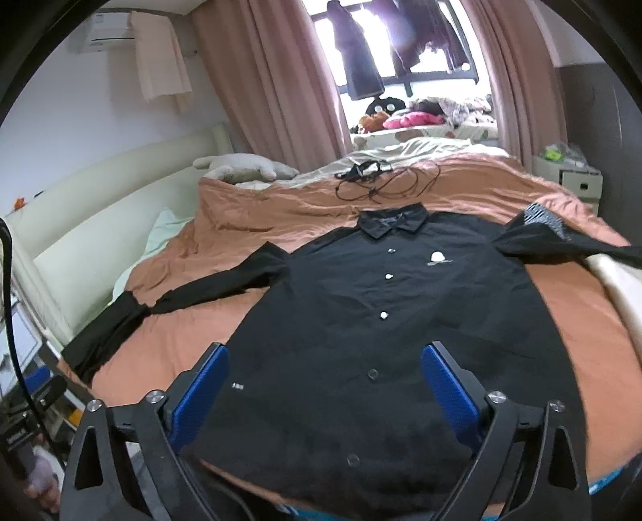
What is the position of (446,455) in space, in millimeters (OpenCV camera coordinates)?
(113, 168, 166)

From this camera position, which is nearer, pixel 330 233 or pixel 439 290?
pixel 439 290

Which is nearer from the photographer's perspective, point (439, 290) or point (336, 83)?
point (439, 290)

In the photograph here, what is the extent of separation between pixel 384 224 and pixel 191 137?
1609mm

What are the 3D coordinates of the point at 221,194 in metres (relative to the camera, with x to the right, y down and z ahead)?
(-0.492, -0.386, 1.059)

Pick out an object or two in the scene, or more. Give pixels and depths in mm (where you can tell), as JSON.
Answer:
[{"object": "white nightstand", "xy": [578, 176]}, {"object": "black long-sleeved button shirt", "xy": [381, 304], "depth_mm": 391}]

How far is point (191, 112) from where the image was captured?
140.6 cm

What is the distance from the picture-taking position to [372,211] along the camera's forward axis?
703 mm

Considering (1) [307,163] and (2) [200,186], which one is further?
(1) [307,163]

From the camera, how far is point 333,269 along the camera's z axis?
1.745ft

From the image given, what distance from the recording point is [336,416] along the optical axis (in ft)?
0.788

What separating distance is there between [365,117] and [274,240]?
165.7cm

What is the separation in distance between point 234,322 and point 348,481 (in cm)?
36.9

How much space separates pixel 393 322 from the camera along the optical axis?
0.345 meters

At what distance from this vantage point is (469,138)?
4.292 feet

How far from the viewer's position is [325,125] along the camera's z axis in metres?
1.486

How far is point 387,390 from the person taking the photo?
0.833 ft

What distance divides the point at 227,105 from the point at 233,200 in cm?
112.0
